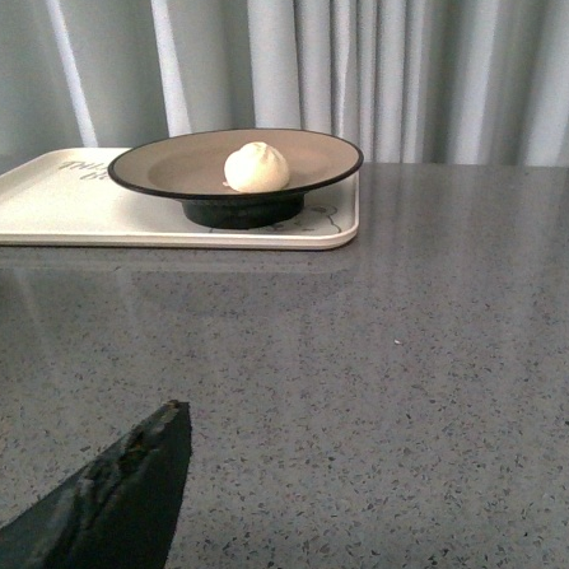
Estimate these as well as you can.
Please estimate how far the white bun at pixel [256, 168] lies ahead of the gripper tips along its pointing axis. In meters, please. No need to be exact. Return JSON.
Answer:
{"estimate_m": 0.37}
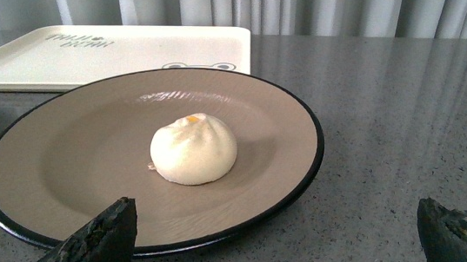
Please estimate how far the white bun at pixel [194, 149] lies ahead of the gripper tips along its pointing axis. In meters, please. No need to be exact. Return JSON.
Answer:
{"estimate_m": 0.11}
